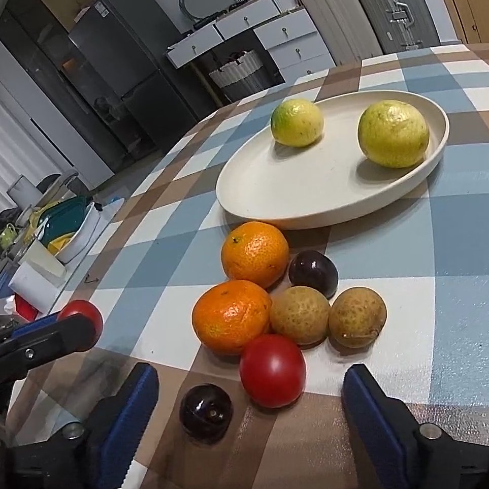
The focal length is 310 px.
Does the dark plum at (x=205, y=414) fit in 2 in of space side to side?
yes
What is the depth value of the dark plum at (x=205, y=414) in inches?
5.2 in
